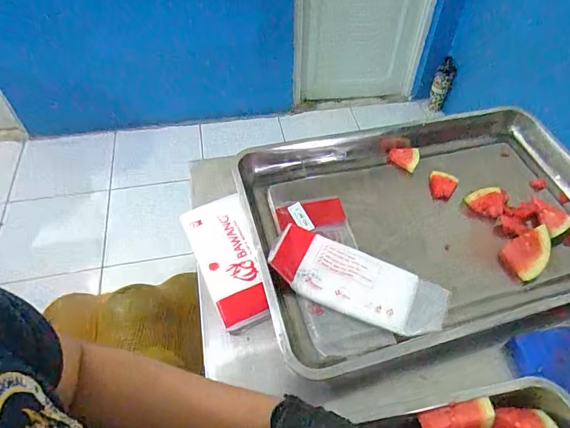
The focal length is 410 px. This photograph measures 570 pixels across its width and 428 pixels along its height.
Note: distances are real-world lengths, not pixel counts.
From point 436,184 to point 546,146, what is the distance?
249 mm

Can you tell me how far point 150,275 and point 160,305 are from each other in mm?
566

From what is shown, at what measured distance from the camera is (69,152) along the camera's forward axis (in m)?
1.68

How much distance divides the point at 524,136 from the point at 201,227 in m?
0.63

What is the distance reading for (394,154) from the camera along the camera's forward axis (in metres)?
0.74

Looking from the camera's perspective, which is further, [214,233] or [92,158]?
[92,158]

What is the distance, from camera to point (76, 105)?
33.60 inches

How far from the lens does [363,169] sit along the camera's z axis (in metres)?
0.73

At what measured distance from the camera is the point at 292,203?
659 mm

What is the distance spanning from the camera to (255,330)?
21.47 inches

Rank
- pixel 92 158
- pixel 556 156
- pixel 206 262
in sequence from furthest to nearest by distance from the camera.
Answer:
pixel 92 158 → pixel 556 156 → pixel 206 262

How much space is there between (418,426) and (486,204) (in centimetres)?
39.8

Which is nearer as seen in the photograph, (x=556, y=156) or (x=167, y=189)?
(x=556, y=156)

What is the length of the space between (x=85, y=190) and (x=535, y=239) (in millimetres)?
1610

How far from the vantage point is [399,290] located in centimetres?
56.4

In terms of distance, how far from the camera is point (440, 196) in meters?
0.69

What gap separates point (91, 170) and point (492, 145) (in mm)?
1484

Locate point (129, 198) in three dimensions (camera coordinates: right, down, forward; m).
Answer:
(-0.622, -0.064, 1.695)

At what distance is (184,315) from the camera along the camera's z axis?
1.12 meters

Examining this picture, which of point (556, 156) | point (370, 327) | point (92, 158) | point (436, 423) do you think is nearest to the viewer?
point (436, 423)

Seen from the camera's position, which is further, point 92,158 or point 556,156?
point 92,158

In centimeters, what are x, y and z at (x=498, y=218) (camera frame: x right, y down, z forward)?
(36.1, 0.8, 65.9)

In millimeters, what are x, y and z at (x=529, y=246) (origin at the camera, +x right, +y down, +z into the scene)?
(376, 50, 597)
